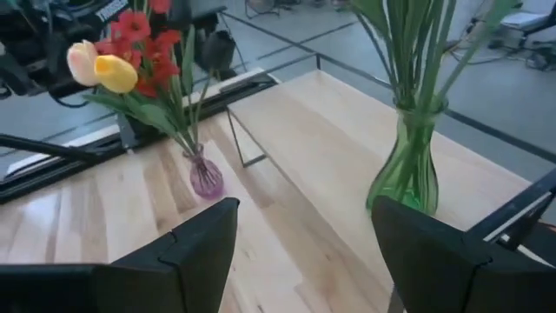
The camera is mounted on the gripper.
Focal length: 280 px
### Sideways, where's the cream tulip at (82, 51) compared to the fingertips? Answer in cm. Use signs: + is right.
-22.6

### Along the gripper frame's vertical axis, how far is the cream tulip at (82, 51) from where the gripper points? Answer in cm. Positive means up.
5.7

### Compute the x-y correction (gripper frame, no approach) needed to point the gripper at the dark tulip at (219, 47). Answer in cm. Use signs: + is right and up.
[-7.7, 6.1]

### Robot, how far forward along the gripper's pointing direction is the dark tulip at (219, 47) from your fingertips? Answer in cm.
23.5

